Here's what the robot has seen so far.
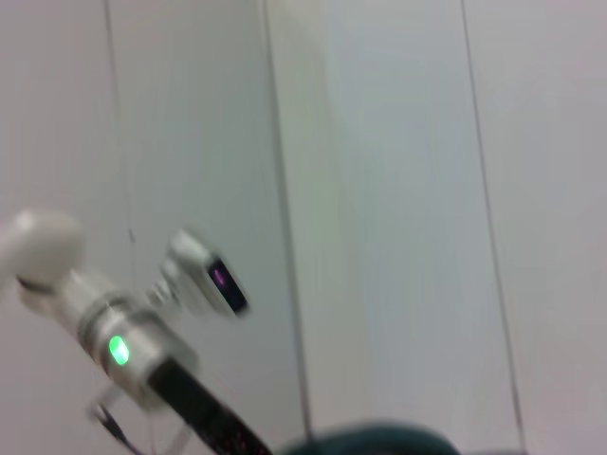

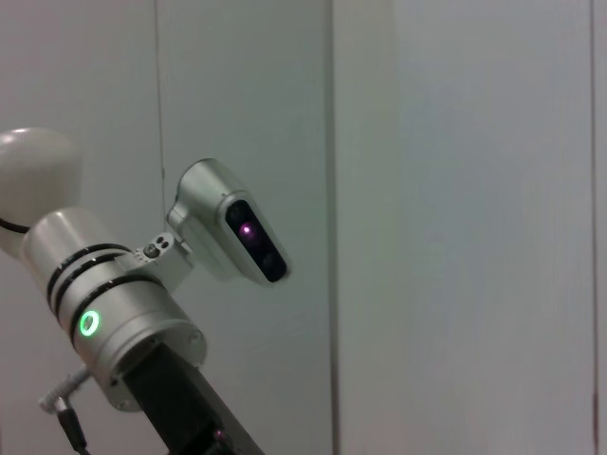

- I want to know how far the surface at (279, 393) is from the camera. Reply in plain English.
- That's 1.25 metres.
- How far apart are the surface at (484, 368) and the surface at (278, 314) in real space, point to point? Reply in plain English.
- Somewhere around 0.68 metres.
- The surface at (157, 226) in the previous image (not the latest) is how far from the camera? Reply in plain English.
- Roughly 1.32 metres.
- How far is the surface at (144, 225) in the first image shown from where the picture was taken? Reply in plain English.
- Somewhere near 1.32 metres.
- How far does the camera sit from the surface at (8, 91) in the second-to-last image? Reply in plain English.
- 1.27 metres from the camera.
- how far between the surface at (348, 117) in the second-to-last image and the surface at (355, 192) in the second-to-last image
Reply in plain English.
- My estimate is 0.11 metres.
